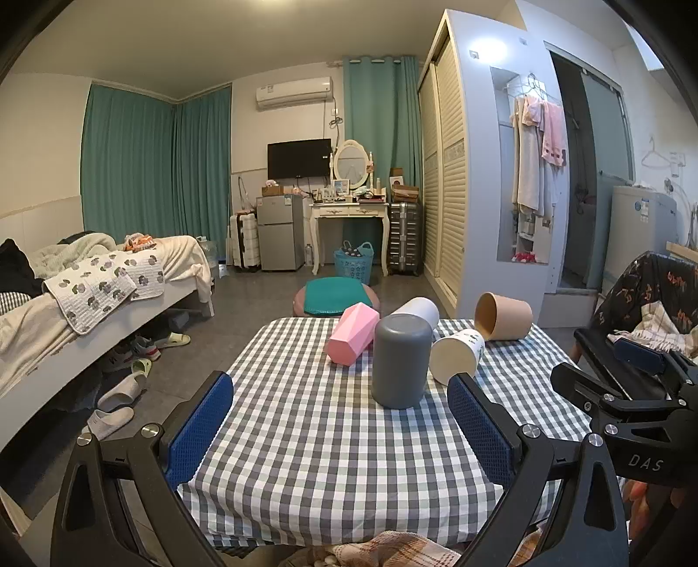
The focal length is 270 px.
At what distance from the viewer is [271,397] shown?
327 millimetres

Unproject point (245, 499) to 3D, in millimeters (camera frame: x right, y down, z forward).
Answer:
(-86, 184, 185)

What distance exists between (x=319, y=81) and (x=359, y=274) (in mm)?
2220

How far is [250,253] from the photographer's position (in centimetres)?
276.3

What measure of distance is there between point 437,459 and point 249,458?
191mm

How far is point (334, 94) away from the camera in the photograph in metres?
2.385

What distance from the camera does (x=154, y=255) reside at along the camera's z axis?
3.902ft

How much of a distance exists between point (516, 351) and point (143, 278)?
1.472 m

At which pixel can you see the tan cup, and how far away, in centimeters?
(506, 321), 38.4 centimeters

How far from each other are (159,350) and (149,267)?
1.701ft

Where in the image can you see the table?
[332, 436]

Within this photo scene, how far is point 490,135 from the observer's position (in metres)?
1.070

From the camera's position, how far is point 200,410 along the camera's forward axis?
80 millimetres

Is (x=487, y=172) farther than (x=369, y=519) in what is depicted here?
Yes

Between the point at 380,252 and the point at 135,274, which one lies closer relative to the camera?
the point at 135,274

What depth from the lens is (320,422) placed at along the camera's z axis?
28.5 centimetres

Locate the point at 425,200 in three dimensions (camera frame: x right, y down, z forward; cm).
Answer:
(88.2, -100.3, 250.3)

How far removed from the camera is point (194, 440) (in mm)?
73

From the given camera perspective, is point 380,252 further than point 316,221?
Yes
